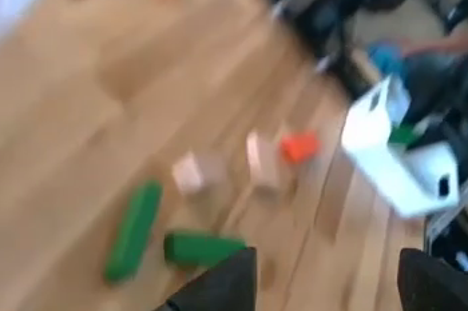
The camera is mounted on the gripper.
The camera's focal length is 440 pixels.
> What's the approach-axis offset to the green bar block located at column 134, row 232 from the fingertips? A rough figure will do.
Something like 18 cm.
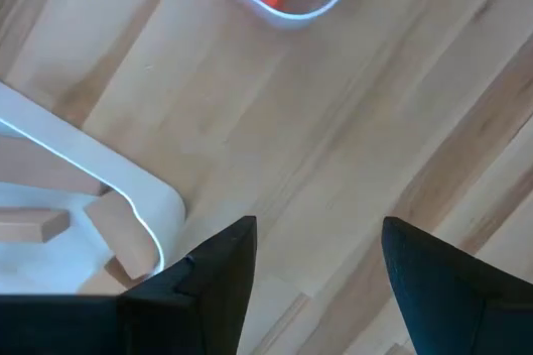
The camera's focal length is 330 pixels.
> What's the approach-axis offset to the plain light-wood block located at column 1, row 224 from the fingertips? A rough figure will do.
Something like 9 cm.
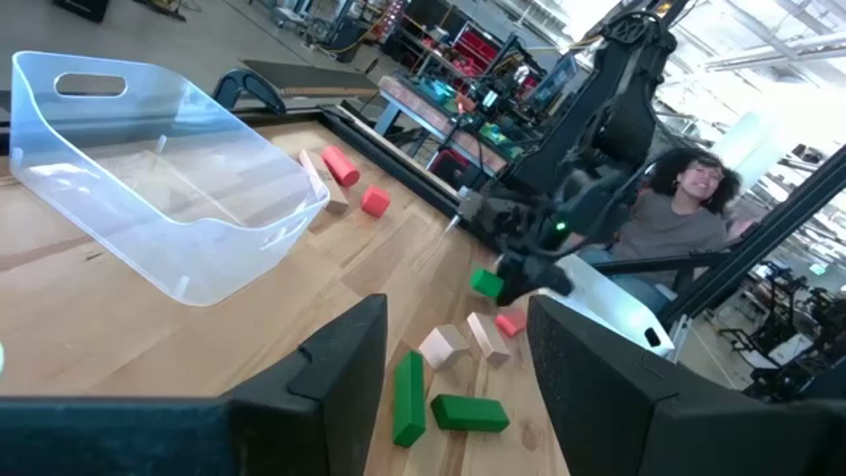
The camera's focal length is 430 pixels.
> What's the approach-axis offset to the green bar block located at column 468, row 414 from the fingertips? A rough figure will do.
Something like 19 cm.
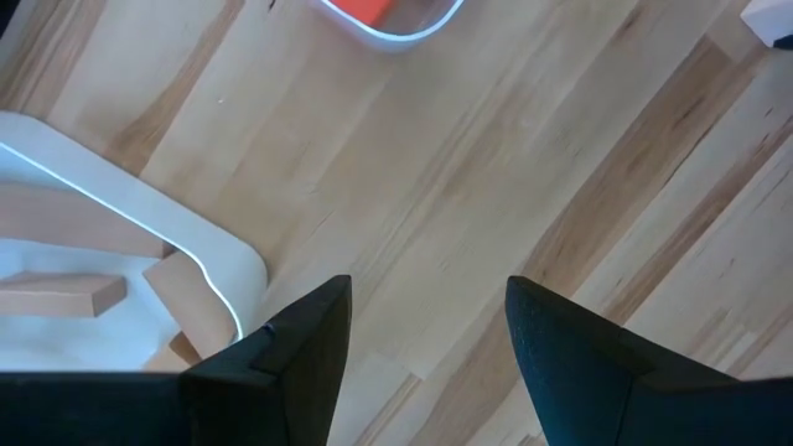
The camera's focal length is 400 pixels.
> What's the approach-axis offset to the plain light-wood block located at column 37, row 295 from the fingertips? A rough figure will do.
Something like 10 cm.
